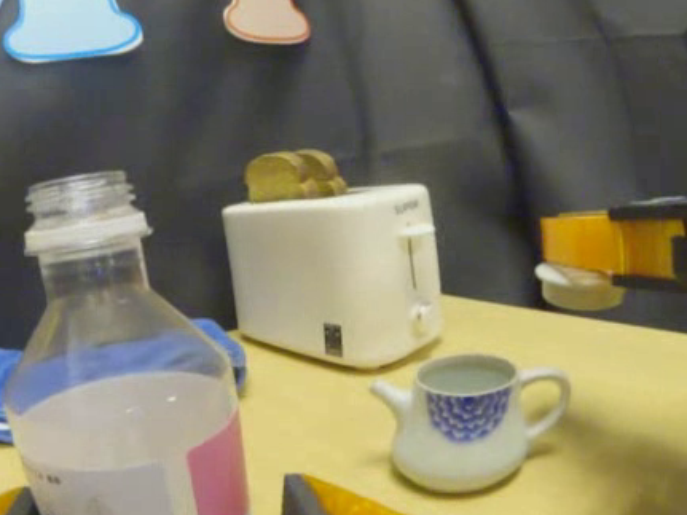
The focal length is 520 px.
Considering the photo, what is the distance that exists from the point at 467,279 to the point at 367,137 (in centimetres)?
29.3

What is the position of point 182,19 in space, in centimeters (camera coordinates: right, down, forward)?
(-17.4, -33.8, 54.7)

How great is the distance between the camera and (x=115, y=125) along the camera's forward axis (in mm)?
493

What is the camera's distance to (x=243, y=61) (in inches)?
23.73

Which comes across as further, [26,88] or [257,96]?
[257,96]

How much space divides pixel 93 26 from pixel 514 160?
651mm

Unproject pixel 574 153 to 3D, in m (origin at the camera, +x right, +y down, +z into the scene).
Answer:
(0.377, -0.174, 0.726)

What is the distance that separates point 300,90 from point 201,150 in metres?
0.190

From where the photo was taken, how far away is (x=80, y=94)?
1.530ft

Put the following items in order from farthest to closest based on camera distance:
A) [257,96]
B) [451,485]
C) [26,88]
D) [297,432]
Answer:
[257,96] → [26,88] → [297,432] → [451,485]

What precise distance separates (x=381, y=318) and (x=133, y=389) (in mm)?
354

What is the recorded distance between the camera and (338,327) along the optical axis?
0.448 metres

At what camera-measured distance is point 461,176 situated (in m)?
0.800

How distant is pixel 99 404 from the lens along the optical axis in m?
0.097

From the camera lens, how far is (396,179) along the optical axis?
2.560 ft

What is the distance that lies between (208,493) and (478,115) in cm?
81.1

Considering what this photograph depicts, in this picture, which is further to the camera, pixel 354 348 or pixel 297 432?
pixel 354 348

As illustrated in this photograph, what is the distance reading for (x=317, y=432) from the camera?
1.133 feet

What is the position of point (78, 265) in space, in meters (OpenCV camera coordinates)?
(-0.059, 0.002, 0.102)

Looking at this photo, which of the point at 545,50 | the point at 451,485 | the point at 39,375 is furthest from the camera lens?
the point at 545,50

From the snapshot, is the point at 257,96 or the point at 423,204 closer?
the point at 423,204

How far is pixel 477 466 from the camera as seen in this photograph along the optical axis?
0.251 metres

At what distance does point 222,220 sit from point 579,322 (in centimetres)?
43.7
